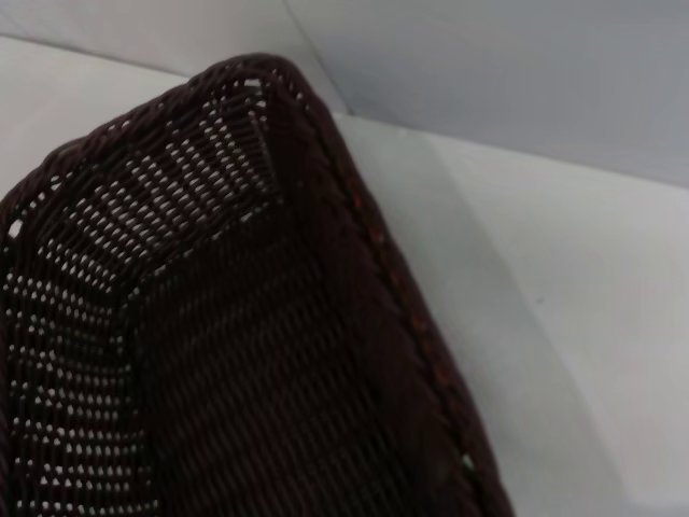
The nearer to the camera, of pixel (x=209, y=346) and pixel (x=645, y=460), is pixel (x=645, y=460).
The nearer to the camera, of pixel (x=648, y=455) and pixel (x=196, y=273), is pixel (x=648, y=455).
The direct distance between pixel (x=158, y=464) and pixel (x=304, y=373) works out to 101 mm.
